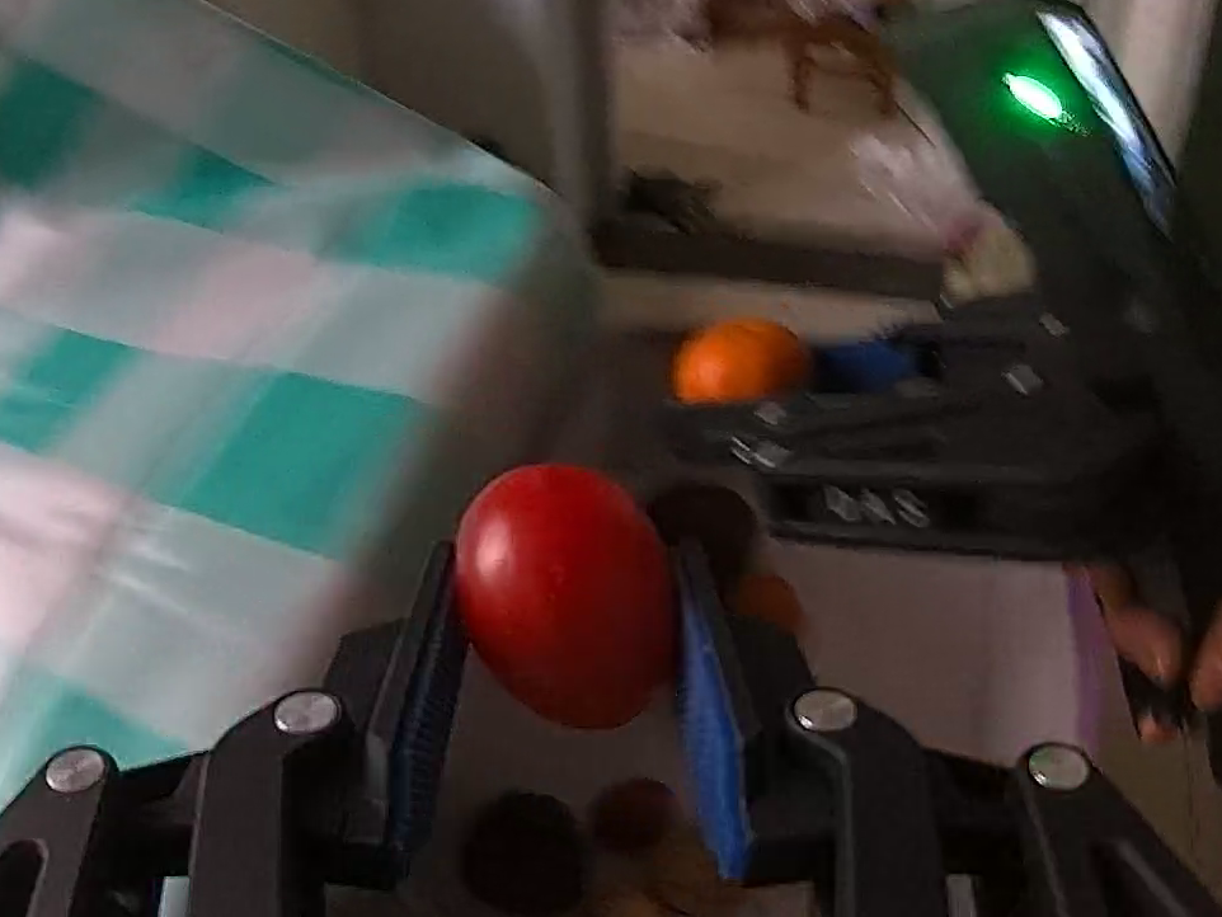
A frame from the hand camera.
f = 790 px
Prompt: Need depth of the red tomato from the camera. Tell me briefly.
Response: The range from the camera to the red tomato is 4.1 inches.

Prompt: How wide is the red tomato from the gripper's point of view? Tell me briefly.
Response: Edge to edge, the red tomato spans 1.2 inches.

